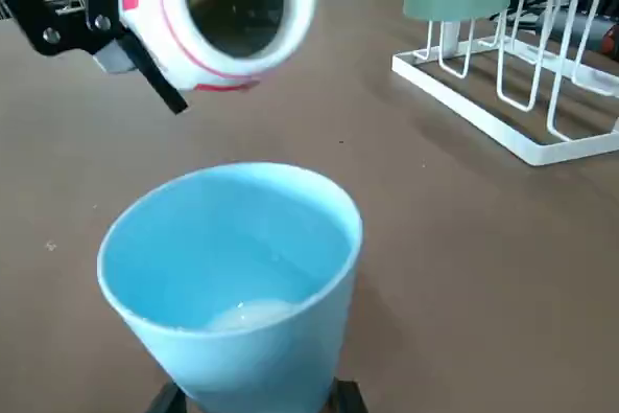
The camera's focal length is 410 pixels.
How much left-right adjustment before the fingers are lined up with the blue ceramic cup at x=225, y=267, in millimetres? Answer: 15mm left
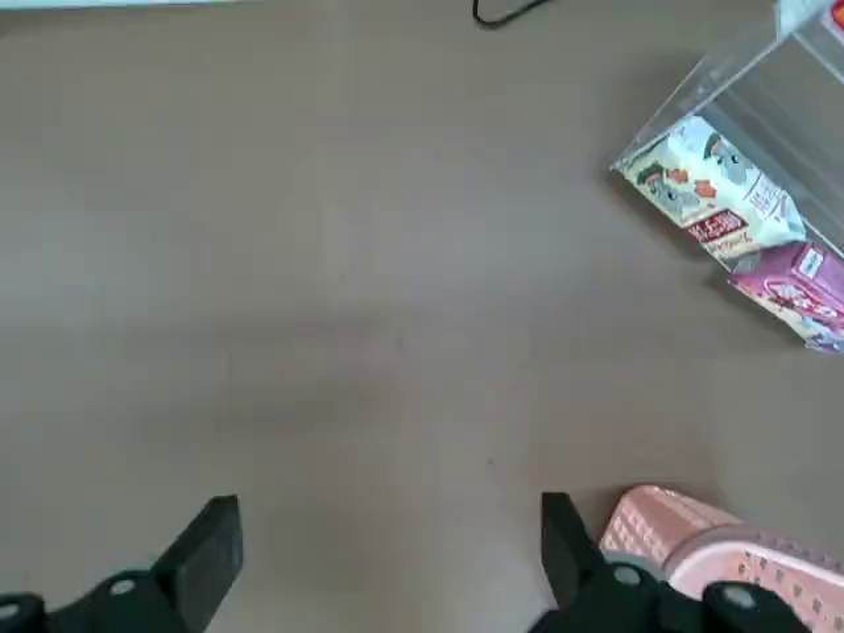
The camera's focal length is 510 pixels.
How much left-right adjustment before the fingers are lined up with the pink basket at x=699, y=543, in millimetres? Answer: 249mm right
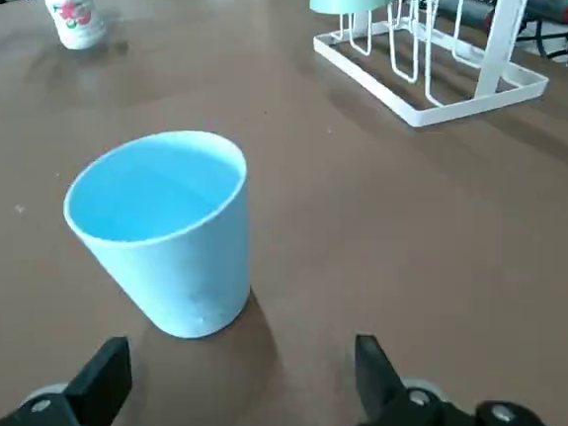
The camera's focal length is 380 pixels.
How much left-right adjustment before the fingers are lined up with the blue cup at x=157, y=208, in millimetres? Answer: 49mm left
